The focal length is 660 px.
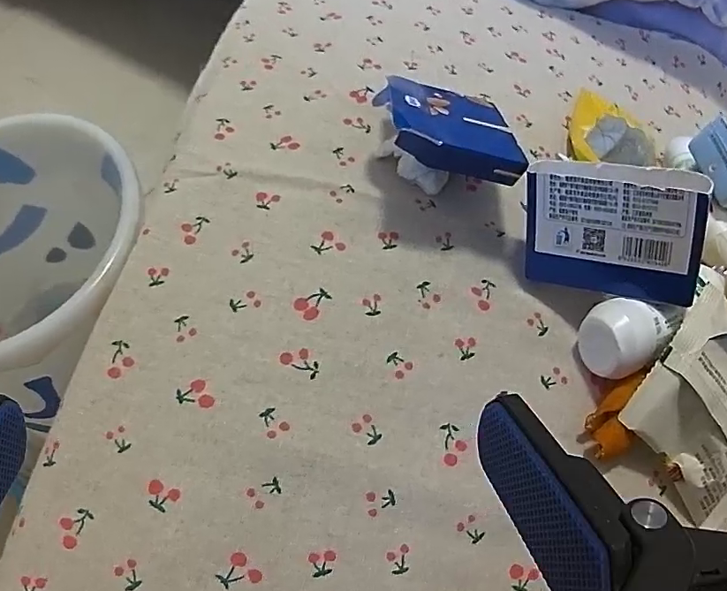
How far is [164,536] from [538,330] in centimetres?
19.4

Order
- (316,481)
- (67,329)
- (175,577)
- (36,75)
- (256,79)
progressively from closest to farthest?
1. (175,577)
2. (316,481)
3. (67,329)
4. (256,79)
5. (36,75)

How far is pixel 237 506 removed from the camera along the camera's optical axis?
198 mm

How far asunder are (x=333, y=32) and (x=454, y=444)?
0.30 metres

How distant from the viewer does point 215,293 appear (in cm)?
24.7

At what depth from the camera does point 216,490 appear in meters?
0.20

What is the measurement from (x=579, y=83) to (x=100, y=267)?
0.37 metres

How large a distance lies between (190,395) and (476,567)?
0.459ft

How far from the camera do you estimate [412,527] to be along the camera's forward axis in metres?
0.20

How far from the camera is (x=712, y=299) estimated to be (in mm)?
224

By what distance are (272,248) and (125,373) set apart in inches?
3.63

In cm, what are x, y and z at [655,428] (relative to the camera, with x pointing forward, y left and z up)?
(22.2, -13.7, -6.2)

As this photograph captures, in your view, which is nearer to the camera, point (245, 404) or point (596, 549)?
point (596, 549)

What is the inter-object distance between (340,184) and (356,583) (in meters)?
0.20

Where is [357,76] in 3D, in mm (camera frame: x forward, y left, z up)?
(344, 1, 145)

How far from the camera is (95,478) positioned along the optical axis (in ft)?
0.64

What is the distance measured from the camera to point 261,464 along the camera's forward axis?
20.8 cm

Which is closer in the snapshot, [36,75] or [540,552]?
[540,552]

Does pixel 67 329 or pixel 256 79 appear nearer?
pixel 67 329

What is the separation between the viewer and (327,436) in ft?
0.72

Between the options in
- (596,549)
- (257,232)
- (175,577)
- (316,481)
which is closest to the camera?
(596,549)

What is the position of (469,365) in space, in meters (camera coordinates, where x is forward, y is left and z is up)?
(0.248, -0.049, -0.032)

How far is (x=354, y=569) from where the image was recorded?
193 millimetres
